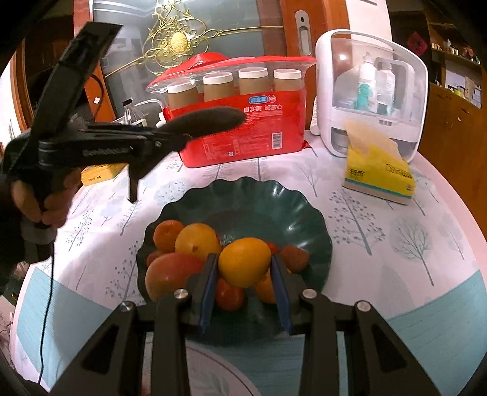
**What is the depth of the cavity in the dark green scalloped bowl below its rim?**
20 mm

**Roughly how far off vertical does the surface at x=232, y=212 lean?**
85°

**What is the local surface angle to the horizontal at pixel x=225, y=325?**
26°

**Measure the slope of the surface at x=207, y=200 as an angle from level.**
25°

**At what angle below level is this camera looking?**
40°

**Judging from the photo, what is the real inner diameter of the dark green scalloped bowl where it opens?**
223 mm

